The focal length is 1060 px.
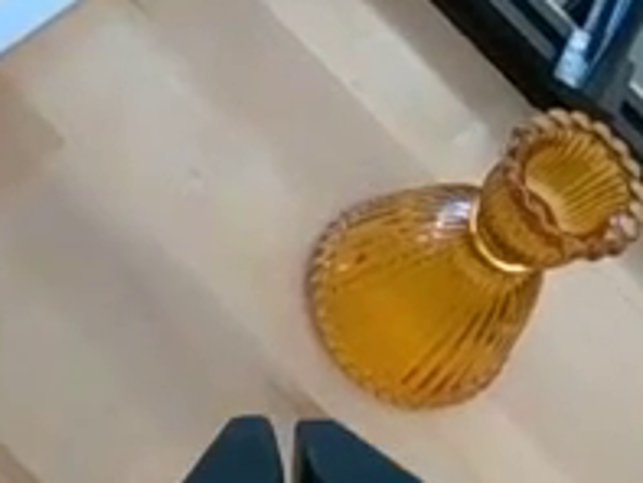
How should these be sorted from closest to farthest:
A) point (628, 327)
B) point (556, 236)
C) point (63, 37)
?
1. point (556, 236)
2. point (63, 37)
3. point (628, 327)

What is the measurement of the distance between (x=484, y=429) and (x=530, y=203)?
0.097 m

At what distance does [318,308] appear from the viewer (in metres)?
0.322

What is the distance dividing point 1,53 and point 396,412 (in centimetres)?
16.2

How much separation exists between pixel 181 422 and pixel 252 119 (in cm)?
10.3

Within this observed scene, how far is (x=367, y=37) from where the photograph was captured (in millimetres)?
374

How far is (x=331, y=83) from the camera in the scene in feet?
1.187

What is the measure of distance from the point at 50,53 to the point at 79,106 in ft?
0.064

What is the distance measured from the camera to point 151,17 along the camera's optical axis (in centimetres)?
34.6

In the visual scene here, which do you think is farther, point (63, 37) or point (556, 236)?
point (63, 37)

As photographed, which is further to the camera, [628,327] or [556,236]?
[628,327]

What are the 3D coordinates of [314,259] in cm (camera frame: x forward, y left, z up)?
(33.1, 0.3, -0.6)

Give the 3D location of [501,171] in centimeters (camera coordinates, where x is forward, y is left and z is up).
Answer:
(26.4, -4.2, 1.7)

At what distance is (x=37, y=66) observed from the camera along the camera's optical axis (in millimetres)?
324

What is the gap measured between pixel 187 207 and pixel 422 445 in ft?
0.330

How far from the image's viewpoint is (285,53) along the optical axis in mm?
360

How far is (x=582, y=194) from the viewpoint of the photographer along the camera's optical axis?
0.867 feet

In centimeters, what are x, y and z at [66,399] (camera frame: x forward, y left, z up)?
(28.8, 7.1, -4.4)

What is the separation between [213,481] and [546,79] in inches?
12.27

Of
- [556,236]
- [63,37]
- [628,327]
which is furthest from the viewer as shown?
[628,327]

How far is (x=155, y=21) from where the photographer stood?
34.6 cm

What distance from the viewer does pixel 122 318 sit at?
0.303m

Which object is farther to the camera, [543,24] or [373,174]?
[543,24]
